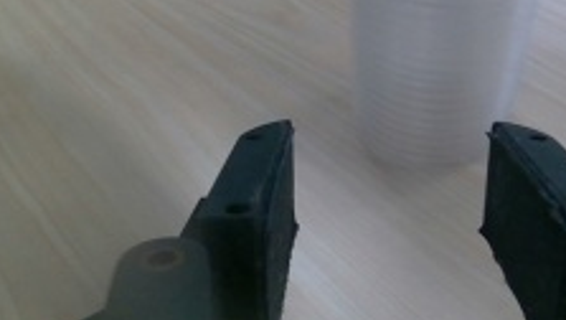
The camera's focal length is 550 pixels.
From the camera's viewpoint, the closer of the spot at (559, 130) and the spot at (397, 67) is the spot at (397, 67).
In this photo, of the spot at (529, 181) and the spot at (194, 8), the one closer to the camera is the spot at (529, 181).
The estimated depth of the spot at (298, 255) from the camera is 21 centimeters.
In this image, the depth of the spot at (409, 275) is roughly 20 centimeters.
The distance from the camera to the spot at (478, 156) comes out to 23 centimeters.
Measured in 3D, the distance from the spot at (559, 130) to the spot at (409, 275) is 10 centimeters.
